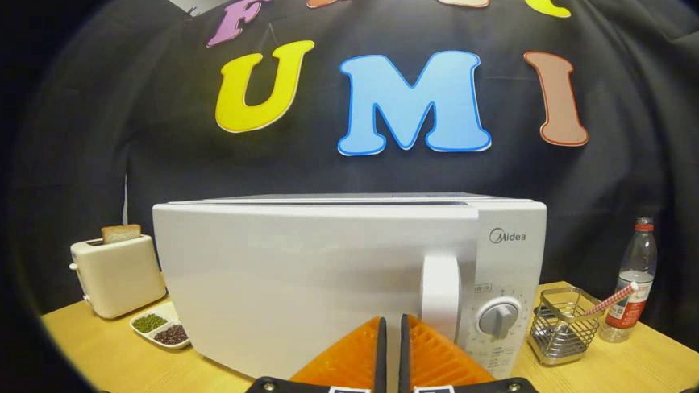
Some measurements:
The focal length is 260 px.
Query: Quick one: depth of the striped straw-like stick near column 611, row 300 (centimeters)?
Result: 16.4 cm.
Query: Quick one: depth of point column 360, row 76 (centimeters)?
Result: 56.9 cm.
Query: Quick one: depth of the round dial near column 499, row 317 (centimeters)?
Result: 16.7 cm.
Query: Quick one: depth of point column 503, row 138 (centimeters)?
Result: 48.1 cm.
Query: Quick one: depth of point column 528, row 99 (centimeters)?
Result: 46.1 cm.
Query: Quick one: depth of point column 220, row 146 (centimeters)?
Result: 65.7 cm.
